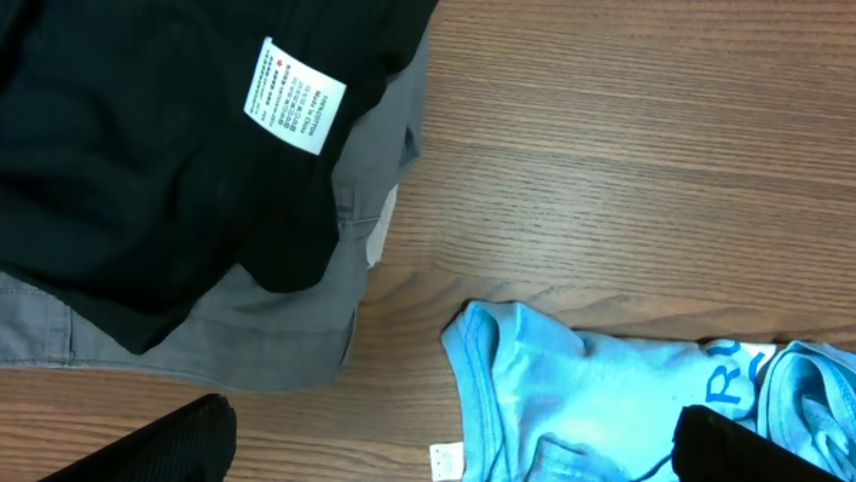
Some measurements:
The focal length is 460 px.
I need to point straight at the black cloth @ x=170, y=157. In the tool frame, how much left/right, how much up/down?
left by 105 mm, up by 31 mm
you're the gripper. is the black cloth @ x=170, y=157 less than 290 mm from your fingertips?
yep
